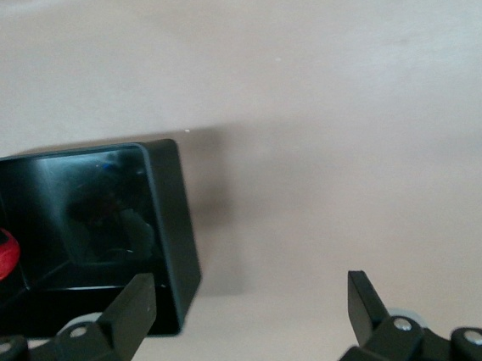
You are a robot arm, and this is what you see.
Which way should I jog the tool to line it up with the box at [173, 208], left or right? left
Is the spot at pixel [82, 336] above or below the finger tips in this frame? below
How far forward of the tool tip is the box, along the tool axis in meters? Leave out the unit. 0.246
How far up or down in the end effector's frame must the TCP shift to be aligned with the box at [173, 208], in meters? 0.031 down
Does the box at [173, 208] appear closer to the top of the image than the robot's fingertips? yes
